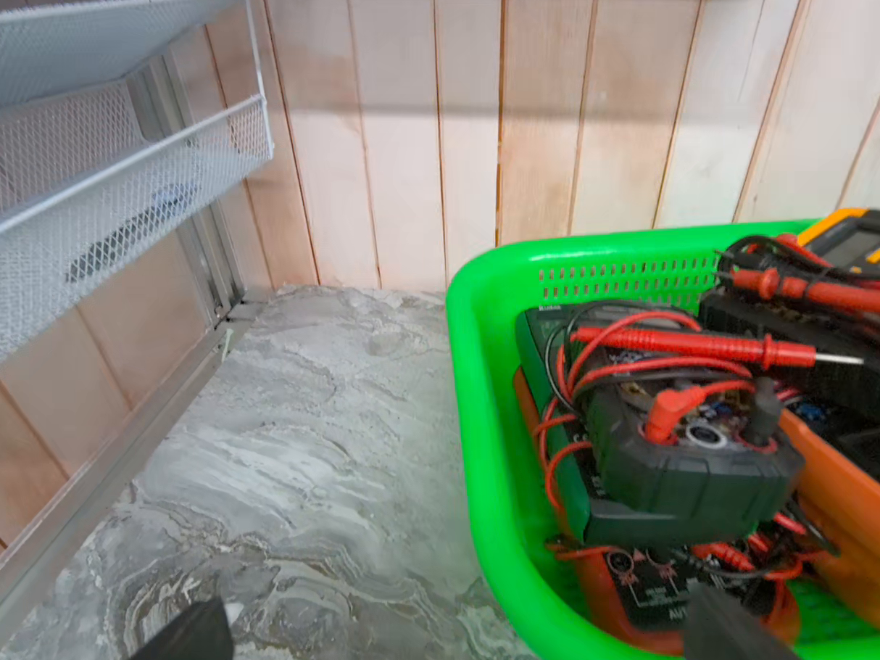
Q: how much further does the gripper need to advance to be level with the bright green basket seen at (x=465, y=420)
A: 11.3 centimeters
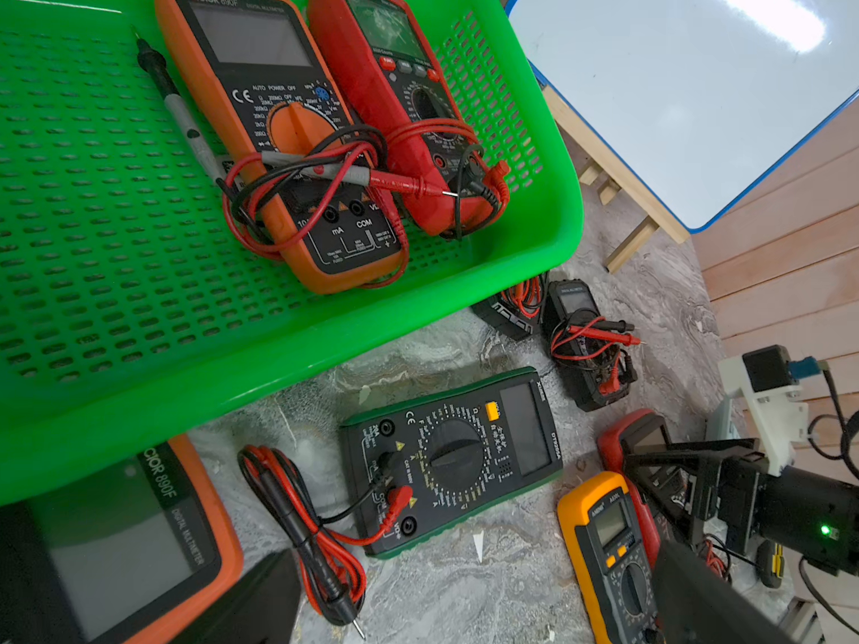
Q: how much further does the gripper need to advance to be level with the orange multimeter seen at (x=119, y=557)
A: 2.9 centimeters
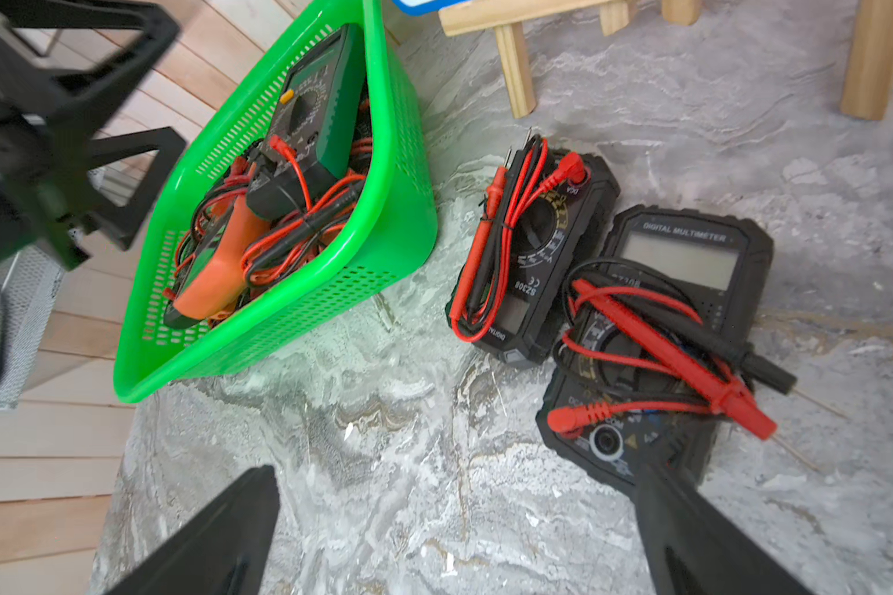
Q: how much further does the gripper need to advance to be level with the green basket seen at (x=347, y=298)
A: 20.7 centimeters
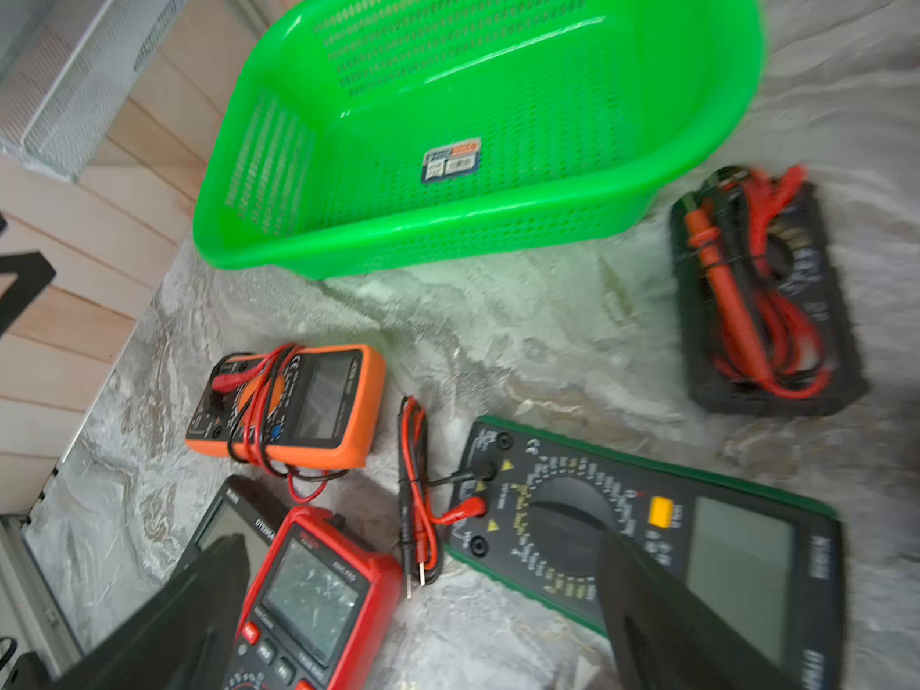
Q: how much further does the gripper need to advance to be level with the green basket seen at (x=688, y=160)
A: 12.4 centimeters
